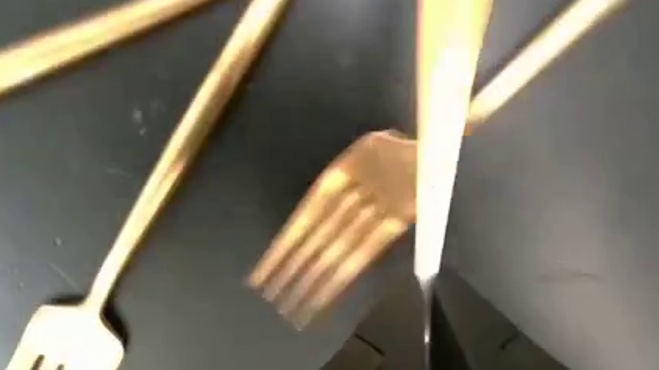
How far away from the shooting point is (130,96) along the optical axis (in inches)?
5.12

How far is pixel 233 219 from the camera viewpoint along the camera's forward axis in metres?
0.138

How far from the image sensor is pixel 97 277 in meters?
0.140

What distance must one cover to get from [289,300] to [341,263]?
0.019 metres

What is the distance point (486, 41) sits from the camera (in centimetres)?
12.7

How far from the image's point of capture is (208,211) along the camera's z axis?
0.137 m

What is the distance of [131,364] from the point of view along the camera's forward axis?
5.81 inches

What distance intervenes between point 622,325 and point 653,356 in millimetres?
17

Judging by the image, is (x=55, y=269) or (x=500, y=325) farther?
(x=55, y=269)

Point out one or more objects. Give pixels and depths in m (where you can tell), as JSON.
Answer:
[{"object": "slim copper-orange utensil", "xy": [439, 110]}, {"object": "thin gold stick", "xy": [44, 64], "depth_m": 0.126}]

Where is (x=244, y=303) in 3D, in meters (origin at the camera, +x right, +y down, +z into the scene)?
(-0.024, 0.033, 0.144)

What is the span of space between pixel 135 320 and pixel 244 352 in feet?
0.104

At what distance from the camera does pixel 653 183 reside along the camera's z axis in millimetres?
137

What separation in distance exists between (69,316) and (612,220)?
154 millimetres

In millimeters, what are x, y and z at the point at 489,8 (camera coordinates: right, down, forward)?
(40, -44, 125)

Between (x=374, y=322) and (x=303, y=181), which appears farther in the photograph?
(x=303, y=181)

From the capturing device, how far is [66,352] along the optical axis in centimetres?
14.5
